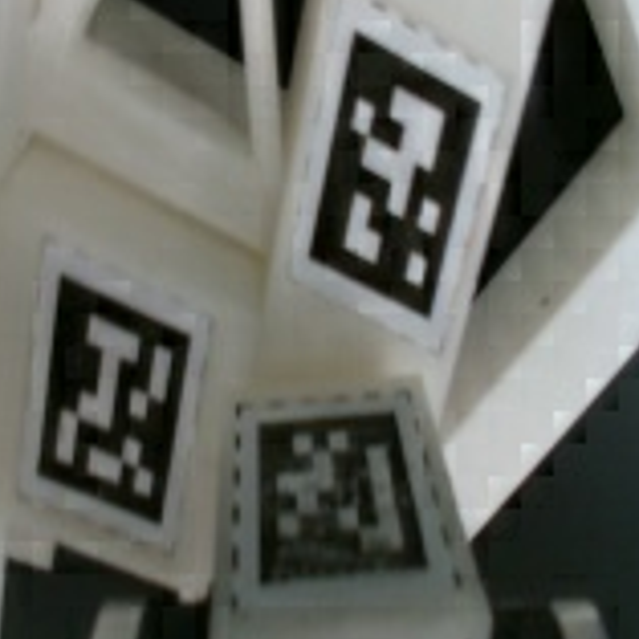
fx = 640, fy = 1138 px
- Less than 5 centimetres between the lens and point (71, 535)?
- Nope.
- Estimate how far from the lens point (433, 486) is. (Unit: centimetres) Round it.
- 7 centimetres.
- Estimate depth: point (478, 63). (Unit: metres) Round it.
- 0.09 metres.
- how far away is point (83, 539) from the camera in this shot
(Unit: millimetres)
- 102 millimetres.
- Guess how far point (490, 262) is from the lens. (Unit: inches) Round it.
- 8 inches.
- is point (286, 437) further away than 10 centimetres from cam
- Nope.
